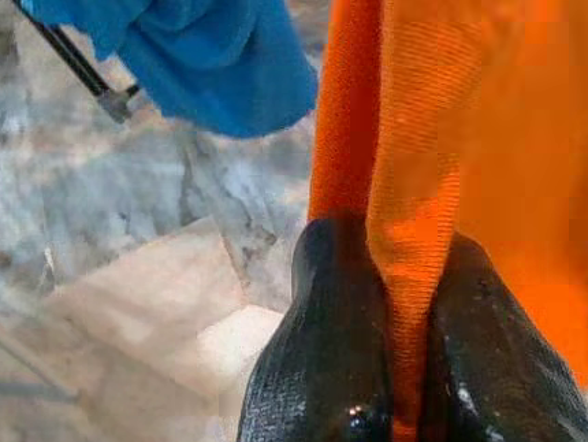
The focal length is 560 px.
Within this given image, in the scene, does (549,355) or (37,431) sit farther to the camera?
(37,431)

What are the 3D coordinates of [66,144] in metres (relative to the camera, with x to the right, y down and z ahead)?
(-0.476, -0.162, 1.217)

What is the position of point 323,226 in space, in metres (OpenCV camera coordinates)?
(0.004, 0.001, 0.075)

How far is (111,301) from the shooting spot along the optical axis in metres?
0.986

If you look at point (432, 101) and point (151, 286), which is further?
point (151, 286)

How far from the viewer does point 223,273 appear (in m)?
0.960

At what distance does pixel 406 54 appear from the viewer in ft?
0.195

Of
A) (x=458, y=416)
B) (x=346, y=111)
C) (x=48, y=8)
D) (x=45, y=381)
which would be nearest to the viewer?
(x=458, y=416)

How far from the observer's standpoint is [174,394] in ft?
2.875

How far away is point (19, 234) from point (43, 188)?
0.107 metres

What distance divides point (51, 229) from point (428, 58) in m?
1.147

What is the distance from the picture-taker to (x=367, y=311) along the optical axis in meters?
0.063

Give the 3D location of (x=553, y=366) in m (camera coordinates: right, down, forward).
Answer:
(0.029, 0.016, 0.059)

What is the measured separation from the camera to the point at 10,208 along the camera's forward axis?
3.796 feet

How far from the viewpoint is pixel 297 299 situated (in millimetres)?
68

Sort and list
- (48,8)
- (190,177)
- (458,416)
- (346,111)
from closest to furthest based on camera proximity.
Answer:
1. (458,416)
2. (346,111)
3. (48,8)
4. (190,177)

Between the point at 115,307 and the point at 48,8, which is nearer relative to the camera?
the point at 48,8

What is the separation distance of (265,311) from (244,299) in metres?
0.046

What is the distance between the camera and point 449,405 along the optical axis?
2.33 inches

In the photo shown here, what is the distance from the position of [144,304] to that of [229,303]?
0.494 ft

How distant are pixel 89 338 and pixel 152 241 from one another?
0.193 meters

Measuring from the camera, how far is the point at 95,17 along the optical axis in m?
0.747

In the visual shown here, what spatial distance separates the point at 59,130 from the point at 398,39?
130.3 centimetres
